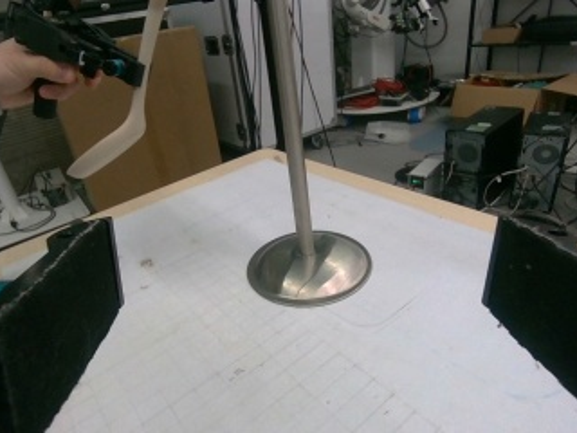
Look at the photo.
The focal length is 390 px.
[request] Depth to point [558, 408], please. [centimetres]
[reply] 29.0
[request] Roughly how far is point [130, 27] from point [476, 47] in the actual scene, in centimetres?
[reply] 271.3
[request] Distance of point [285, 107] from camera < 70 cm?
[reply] yes
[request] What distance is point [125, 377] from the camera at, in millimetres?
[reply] 350
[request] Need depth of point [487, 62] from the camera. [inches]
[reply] 128.8
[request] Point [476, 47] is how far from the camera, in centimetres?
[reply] 327.4
